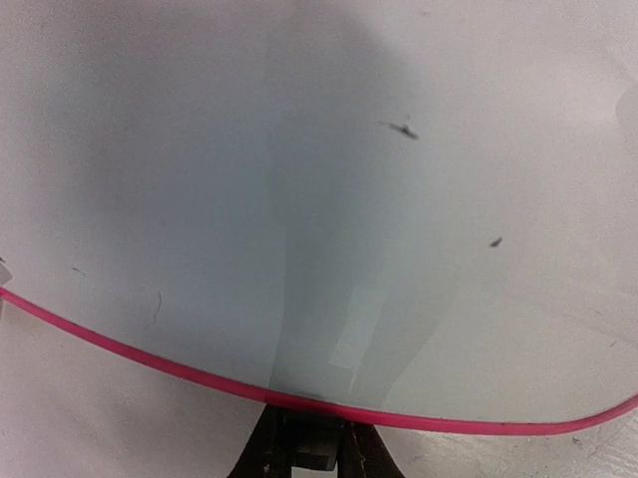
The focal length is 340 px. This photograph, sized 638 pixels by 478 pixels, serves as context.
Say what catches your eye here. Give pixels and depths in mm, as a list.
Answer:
- board (299, 149): 92 mm

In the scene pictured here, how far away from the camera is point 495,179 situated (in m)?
0.086

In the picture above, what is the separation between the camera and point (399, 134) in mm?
88

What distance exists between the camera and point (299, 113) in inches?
3.57

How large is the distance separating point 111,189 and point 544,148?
0.458 feet

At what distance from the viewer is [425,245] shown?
0.298ft

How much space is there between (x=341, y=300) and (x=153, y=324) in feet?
0.210

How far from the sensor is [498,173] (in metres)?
0.085

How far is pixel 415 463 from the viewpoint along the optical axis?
9.4 cm

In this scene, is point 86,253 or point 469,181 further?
point 86,253

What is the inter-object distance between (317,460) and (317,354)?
3.2cm

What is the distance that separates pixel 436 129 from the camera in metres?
0.086

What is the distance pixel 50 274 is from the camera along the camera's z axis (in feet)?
0.364

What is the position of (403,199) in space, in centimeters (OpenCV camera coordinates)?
(2.5, -1.1, 9.0)

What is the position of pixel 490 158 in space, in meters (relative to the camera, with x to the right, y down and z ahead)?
(0.050, -0.023, 0.085)
